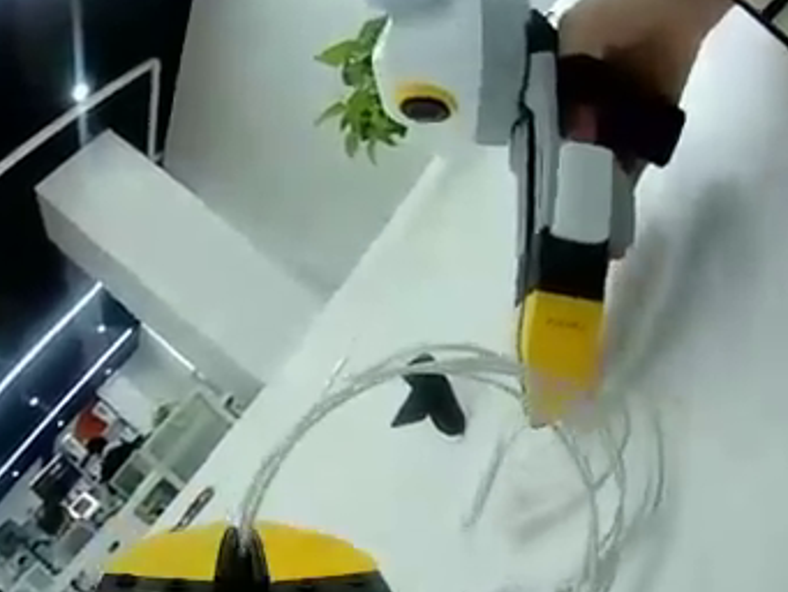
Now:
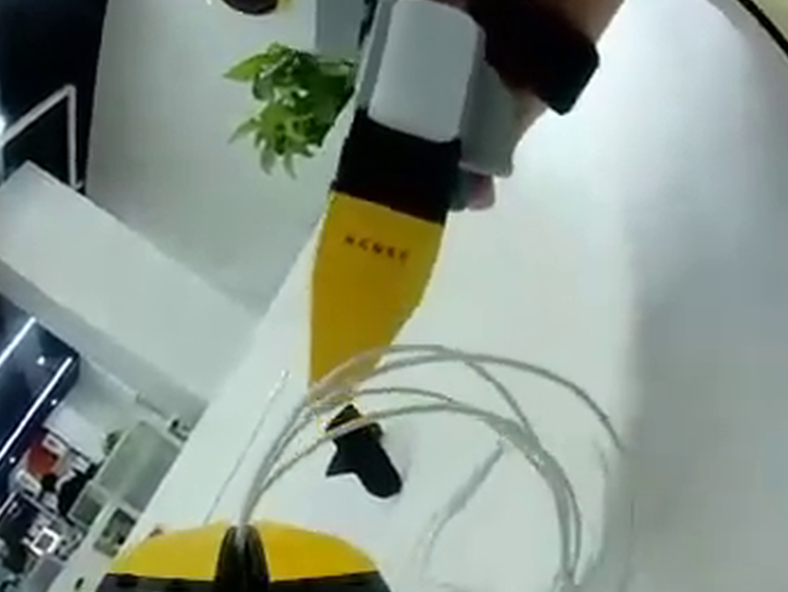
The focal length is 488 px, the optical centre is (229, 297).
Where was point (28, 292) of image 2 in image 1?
[98, 258]
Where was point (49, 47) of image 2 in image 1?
[136, 19]
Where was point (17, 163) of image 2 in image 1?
[98, 129]
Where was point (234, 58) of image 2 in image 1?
[326, 42]
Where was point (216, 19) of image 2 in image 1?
[309, 3]
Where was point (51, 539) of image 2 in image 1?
[89, 504]
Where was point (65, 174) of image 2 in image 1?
[144, 145]
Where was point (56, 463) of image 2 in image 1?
[105, 429]
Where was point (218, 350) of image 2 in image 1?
[280, 333]
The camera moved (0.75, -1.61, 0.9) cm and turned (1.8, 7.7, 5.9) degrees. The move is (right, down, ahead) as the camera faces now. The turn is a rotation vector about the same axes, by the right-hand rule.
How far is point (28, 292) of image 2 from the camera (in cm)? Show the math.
In image 1: (98, 258)
Lens distortion: too large to triangulate
Depth by eye ≈ 259.7 cm
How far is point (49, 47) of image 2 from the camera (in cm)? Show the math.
In image 1: (136, 19)
Lens distortion: too large to triangulate
Depth by eye ≈ 234.9 cm
